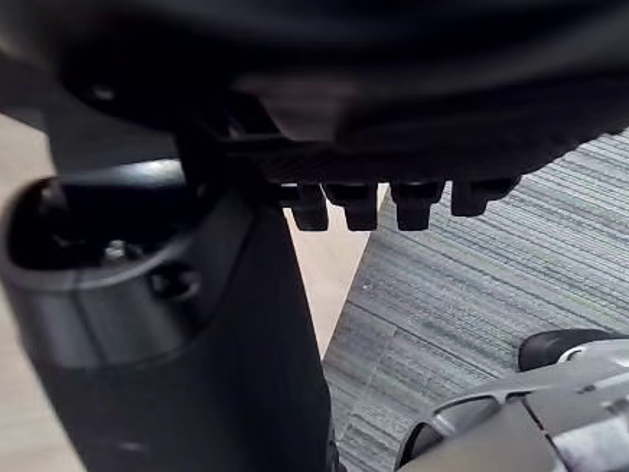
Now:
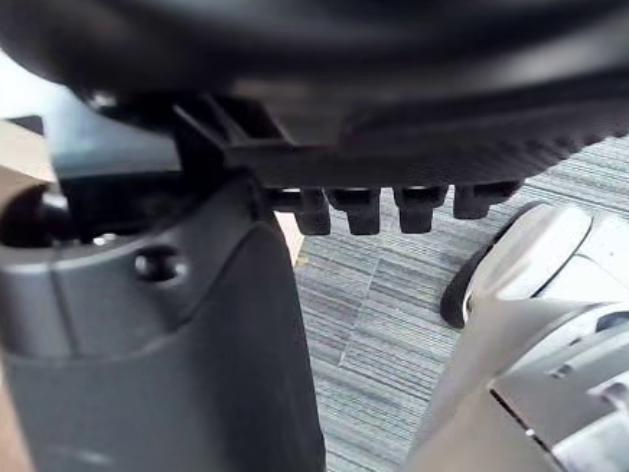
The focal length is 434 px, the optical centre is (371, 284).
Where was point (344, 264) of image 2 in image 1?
hidden
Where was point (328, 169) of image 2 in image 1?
on the gripper
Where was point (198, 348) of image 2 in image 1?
on the gripper
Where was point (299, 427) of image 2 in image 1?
on the gripper
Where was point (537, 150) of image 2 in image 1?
on the gripper
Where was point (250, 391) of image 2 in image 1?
on the gripper
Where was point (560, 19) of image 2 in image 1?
on the gripper
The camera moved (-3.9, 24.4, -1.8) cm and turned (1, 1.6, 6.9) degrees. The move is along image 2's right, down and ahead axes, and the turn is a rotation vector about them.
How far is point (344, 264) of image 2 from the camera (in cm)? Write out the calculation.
Same point in image 1: hidden, so can't triangulate
Estimated depth ≈ 63.4 cm
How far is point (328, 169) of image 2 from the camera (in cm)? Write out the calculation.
Same point in image 1: it moves with the camera, so can't triangulate
Estimated depth ≈ 6.9 cm
